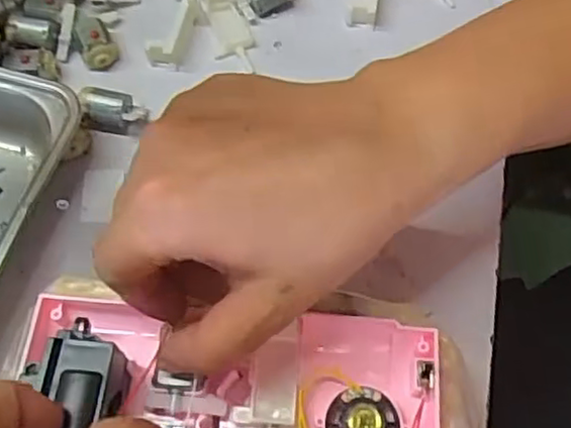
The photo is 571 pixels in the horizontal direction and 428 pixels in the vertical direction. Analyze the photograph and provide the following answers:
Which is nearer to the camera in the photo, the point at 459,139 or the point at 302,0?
the point at 459,139

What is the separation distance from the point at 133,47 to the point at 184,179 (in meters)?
0.208

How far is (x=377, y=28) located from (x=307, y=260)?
9.00 inches

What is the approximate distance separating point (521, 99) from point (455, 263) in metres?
0.118

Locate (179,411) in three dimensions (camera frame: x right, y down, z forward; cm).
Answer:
(-4.0, 7.5, 26.6)

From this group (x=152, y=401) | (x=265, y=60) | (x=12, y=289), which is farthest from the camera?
(x=265, y=60)

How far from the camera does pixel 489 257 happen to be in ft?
1.094

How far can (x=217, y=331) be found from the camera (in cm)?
23.4

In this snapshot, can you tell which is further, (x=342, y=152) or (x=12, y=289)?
(x=12, y=289)

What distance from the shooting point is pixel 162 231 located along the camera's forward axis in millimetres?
208

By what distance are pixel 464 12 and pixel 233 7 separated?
141 mm

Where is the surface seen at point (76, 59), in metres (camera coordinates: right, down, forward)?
(-0.119, -0.088, 0.383)

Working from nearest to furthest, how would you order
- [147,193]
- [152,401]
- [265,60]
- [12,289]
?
[147,193] → [152,401] → [12,289] → [265,60]

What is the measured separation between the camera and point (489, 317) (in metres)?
0.324

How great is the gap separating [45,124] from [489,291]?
231mm

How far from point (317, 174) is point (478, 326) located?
15.2 cm

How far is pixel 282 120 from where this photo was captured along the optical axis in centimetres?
22.2

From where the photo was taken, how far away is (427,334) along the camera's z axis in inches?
10.83

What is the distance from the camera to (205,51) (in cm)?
38.8

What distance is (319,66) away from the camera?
0.391 meters

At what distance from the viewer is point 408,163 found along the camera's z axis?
21.9 centimetres

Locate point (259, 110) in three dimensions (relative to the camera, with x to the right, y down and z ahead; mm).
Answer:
(-9, -35, 226)

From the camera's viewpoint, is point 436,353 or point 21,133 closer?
point 436,353
